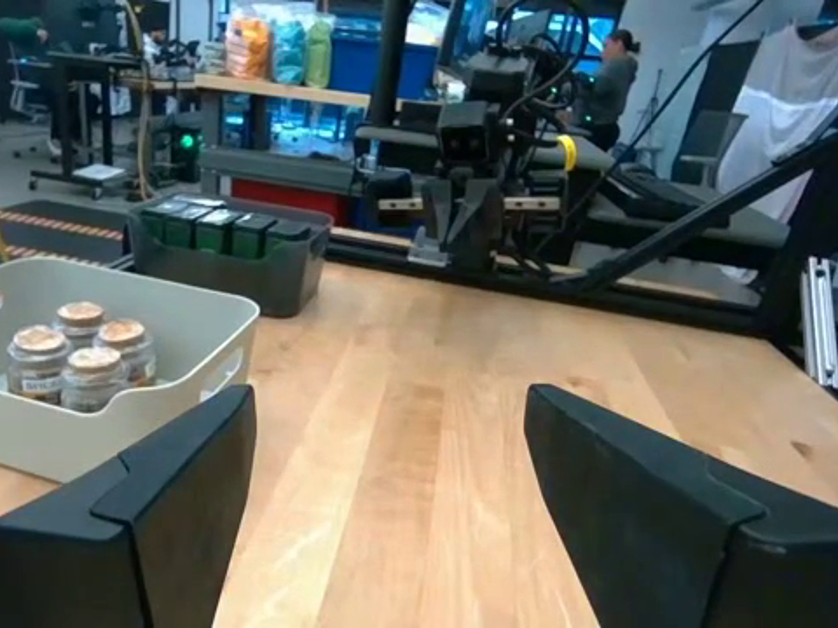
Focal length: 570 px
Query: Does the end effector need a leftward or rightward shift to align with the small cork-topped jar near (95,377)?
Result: left
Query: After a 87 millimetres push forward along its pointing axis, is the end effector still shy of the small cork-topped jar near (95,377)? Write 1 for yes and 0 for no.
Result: 1
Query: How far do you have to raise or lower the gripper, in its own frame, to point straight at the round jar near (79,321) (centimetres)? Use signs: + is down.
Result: 7.6
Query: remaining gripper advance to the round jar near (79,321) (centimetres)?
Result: 25.9
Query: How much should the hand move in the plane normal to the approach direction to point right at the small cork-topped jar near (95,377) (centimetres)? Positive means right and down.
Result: -15.1, 9.0
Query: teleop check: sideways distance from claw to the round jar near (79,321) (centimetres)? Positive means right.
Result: -18.3
